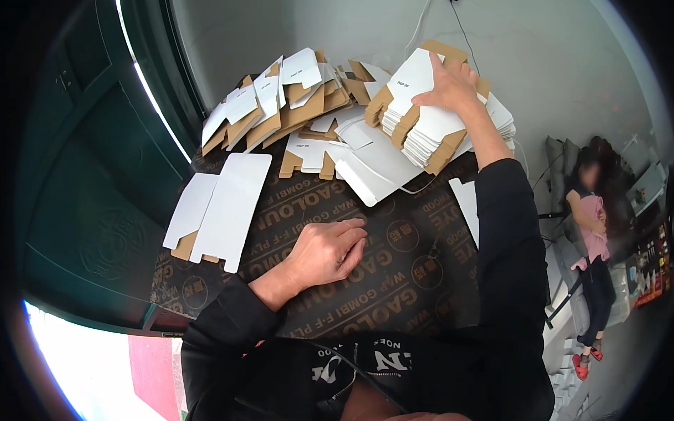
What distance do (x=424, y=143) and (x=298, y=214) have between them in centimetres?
26.4

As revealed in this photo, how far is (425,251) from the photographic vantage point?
1.239ft

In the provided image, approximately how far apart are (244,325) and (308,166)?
1.047 ft

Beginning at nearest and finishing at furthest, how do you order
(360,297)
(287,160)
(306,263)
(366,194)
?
(306,263) → (360,297) → (366,194) → (287,160)

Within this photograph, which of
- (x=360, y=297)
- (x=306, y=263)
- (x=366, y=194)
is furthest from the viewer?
(x=366, y=194)

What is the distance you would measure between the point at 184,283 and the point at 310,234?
10.96 inches

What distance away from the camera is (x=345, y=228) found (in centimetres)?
29.7

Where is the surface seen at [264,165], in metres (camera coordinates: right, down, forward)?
(-0.151, -0.093, 0.430)

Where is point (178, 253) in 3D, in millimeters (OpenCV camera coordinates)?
(-310, 81, 341)

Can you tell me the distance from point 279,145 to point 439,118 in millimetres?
345

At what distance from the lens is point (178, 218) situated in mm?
366

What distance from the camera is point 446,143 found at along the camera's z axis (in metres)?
0.335

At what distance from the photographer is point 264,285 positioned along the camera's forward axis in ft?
0.921

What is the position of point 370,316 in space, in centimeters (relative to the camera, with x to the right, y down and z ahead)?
(5.2, 17.2, 32.4)

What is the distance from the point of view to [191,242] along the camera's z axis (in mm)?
349

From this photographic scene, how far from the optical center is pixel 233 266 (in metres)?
0.330

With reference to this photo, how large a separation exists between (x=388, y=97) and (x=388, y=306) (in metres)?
0.392

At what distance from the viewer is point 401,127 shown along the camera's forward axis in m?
0.380

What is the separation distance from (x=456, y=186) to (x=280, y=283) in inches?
15.74

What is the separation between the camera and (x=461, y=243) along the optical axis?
384 millimetres

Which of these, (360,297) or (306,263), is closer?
(306,263)

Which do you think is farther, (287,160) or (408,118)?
(287,160)

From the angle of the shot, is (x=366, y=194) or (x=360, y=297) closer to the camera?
(x=360, y=297)
